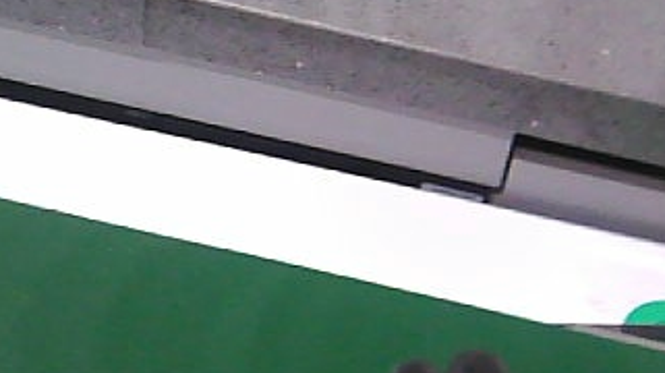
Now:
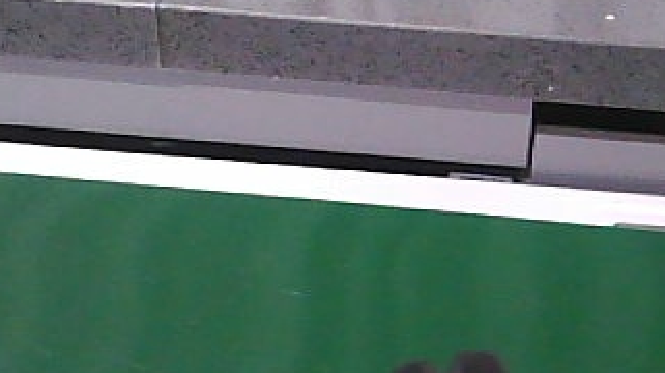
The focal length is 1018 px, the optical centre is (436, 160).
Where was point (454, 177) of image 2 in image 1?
[425, 188]
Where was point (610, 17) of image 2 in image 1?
[605, 52]
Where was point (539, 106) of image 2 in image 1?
[520, 137]
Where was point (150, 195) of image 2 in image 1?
[114, 238]
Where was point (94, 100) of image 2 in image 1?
[72, 65]
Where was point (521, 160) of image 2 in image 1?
[494, 181]
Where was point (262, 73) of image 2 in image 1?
[245, 67]
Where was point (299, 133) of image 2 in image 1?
[276, 125]
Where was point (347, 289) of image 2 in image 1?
out of view
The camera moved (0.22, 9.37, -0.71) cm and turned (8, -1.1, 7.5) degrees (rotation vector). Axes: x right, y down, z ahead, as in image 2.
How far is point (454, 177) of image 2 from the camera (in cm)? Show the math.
Same point in image 1: (425, 188)
Lens distortion: small
Corrected for the turn = (425, 188) rotated by (-8, 1.1, -7.5) degrees = (458, 331)
Parallax in y = 331 - 177 = 154 px
Pixels from centre = 331 - 160 = 171 px
Depth = (focal length × move down - pixels from centre × move ahead) / parallax = (1018 × 9.37 - 171 × (-0.71)) / 154 = (9538.66 - (-121.41)) / 154 = 9660.07 / 154 = 62.7 cm
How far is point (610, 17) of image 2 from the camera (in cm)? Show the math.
Same point in image 1: (605, 52)
Lens distortion: small
Corrected for the turn = (605, 52) rotated by (-8, 1.1, -7.5) degrees = (618, 172)
Parallax in y = 172 - 17 = 155 px
Pixels from centre = 172 - 160 = 12 px
Depth = (focal length × move down - pixels from centre × move ahead) / parallax = (1018 × 9.37 - 12 × (-0.71)) / 155 = (9538.66 - (-8.52)) / 155 = 9547.18 / 155 = 61.6 cm
